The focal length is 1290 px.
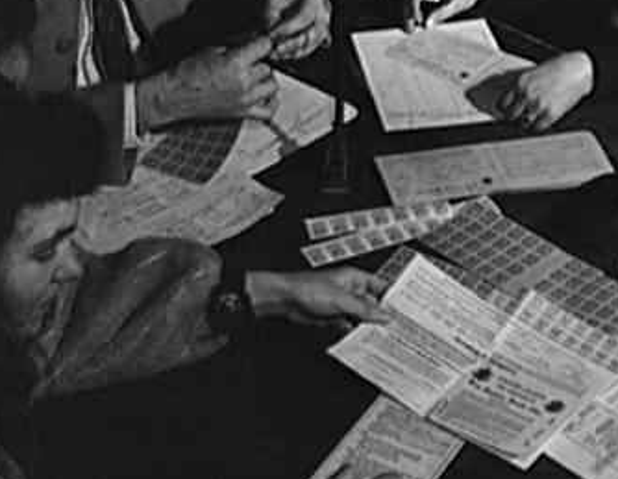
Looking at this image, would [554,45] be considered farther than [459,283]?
Yes

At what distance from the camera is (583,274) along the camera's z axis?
1672 millimetres

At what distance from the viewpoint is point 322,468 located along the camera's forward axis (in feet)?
4.99

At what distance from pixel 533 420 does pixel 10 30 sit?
2.64 ft

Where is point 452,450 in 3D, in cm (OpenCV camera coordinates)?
(17, 25, 150)

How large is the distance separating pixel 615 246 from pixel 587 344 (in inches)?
7.1

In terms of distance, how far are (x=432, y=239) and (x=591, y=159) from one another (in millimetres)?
272

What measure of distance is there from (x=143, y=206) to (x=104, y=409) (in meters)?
0.29

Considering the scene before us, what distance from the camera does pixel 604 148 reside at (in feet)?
6.03

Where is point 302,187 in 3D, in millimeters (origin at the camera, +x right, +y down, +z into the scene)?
(-9, -74, 1837)

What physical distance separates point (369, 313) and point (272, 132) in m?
0.38

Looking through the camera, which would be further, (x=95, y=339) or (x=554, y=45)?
(x=554, y=45)

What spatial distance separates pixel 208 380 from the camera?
5.37 ft

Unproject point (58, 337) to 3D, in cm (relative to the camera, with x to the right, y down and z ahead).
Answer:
(-31, 12, 162)

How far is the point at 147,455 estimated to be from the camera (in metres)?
1.59

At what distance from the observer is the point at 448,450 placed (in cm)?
150

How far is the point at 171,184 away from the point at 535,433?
633mm

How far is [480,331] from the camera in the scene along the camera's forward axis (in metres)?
1.62

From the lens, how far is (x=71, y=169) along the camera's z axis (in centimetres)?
163

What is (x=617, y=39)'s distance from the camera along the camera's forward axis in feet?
6.36
